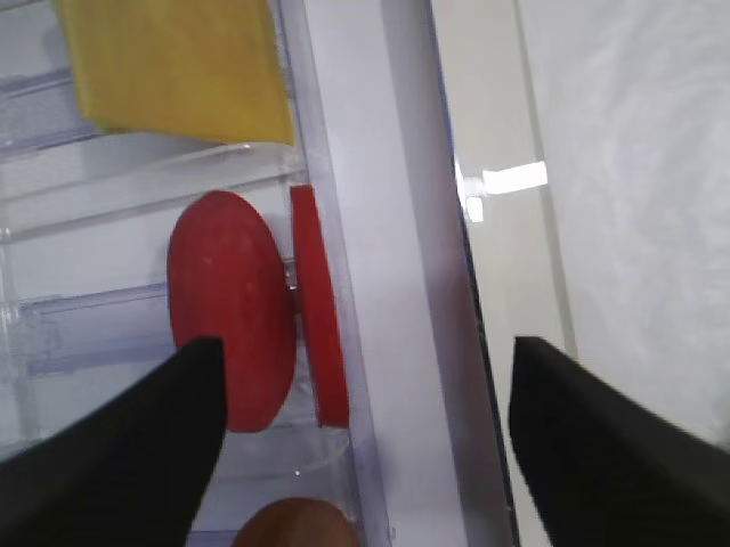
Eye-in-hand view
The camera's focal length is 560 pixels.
| sensor-to-pixel (x=257, y=446) distance | 252 millimeters |
| pixel (x=215, y=396)-pixel (x=554, y=344) closer to camera | pixel (x=215, y=396) |
| farther from viewpoint pixel (x=89, y=178) vs pixel (x=589, y=50) | pixel (x=89, y=178) |
| greater camera distance (pixel (x=318, y=487), pixel (x=132, y=525)) | pixel (x=318, y=487) |
| true distance pixel (x=257, y=446) to pixel (x=215, y=396) | 162 millimeters |
